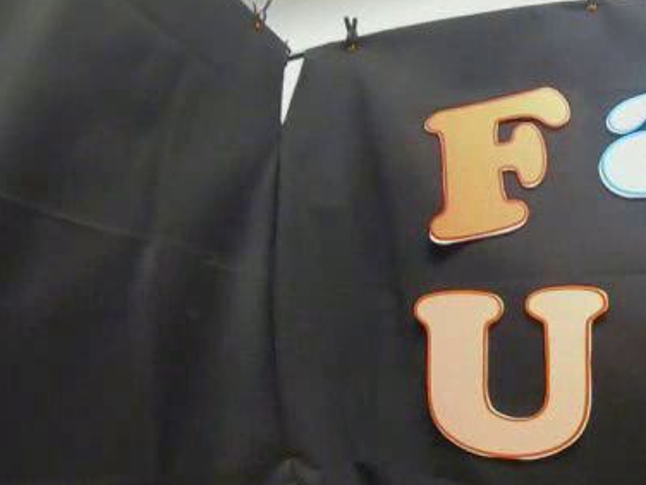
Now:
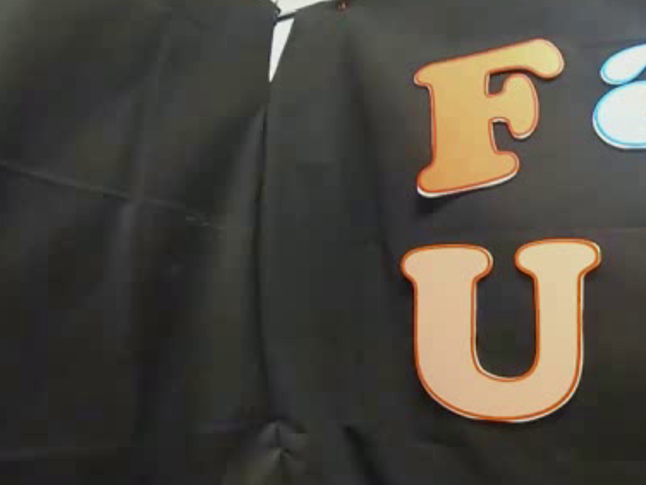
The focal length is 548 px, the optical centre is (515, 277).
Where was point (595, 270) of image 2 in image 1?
[602, 316]
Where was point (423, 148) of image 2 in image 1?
[434, 196]
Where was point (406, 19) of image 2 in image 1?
[415, 64]
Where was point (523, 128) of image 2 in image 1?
[531, 177]
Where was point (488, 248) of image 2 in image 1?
[499, 294]
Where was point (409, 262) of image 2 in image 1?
[422, 307]
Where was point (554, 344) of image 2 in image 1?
[563, 386]
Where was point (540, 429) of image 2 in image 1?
[550, 466]
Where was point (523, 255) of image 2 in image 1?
[533, 301]
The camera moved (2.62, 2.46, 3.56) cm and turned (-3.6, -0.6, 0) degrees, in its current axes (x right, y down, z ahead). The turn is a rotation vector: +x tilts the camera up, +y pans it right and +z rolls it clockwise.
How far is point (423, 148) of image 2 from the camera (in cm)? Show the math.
Match in image 1: (434, 196)
Lens distortion: too large to triangulate
Depth ≈ 94.3 cm
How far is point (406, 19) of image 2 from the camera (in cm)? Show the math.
Match in image 1: (415, 64)
Lens distortion: too large to triangulate
Depth ≈ 102.2 cm
